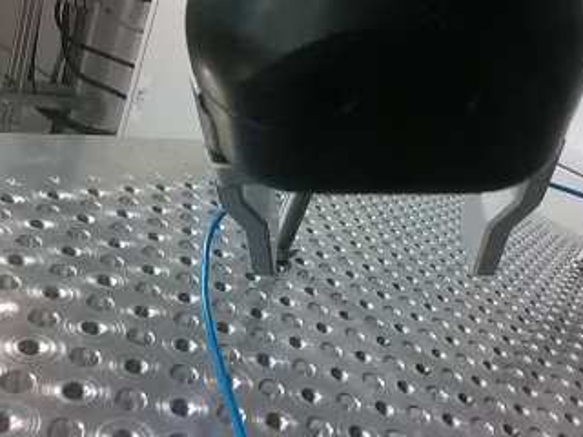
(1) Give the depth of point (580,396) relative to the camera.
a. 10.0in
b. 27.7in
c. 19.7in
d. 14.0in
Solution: a.
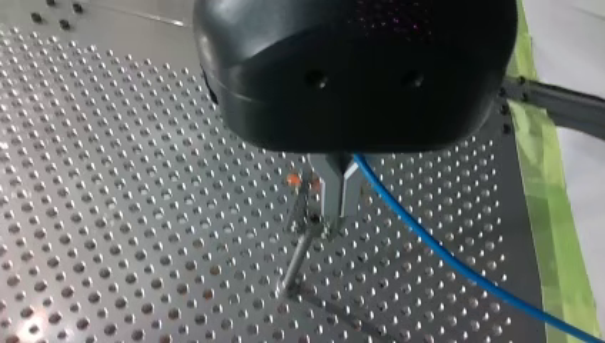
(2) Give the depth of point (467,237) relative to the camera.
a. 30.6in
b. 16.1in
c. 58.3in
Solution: b.
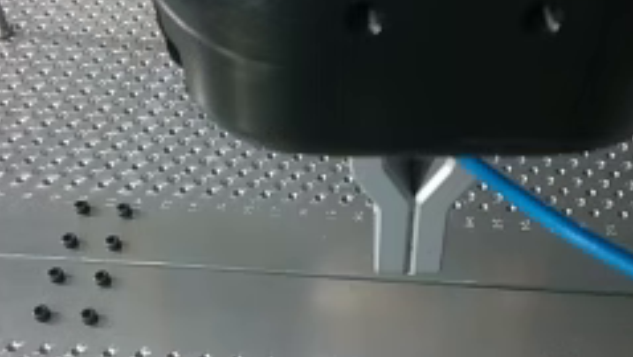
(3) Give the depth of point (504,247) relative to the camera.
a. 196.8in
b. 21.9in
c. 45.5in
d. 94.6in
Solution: b.
